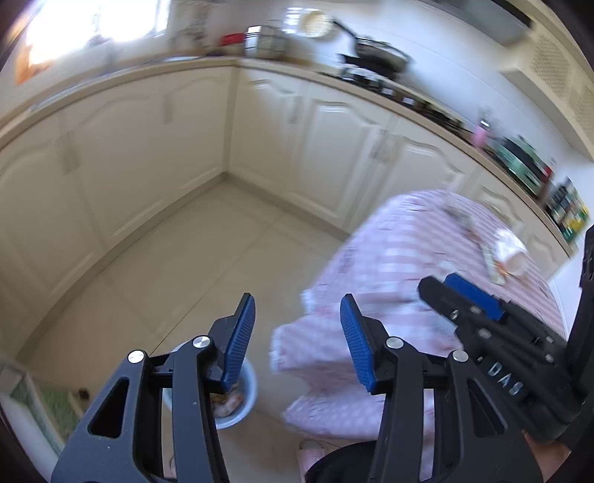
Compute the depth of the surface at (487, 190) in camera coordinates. 0.704 m
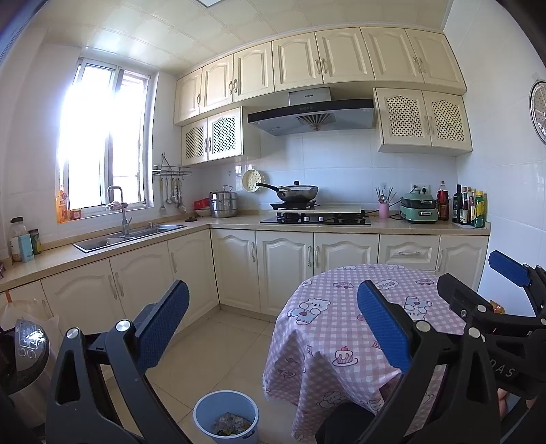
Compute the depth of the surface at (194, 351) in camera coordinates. 1.168 m
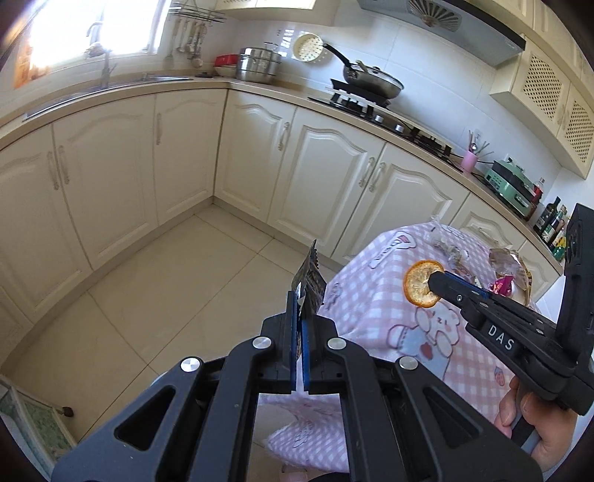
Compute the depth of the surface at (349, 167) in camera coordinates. 0.927 m
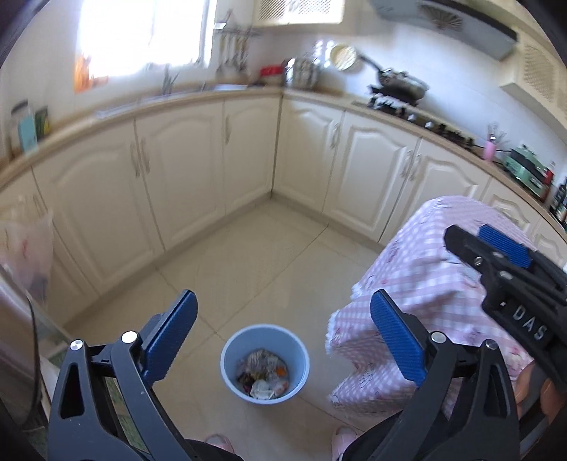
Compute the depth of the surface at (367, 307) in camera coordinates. 0.402 m
